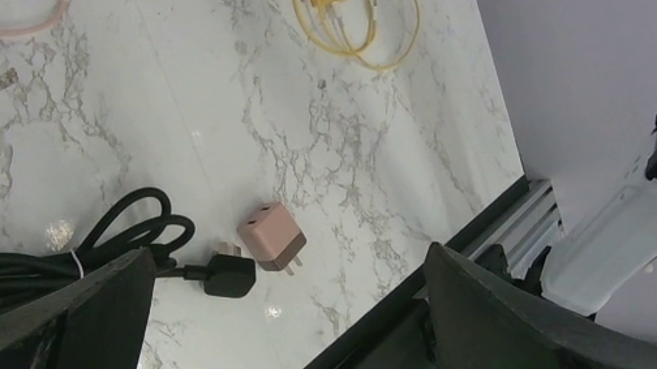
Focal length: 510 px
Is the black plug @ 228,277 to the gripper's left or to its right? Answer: Going by the photo, left.
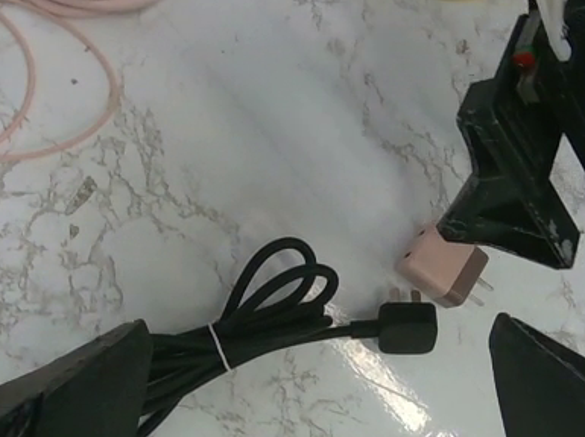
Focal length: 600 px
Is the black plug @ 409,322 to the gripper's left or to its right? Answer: Going by the photo, right.
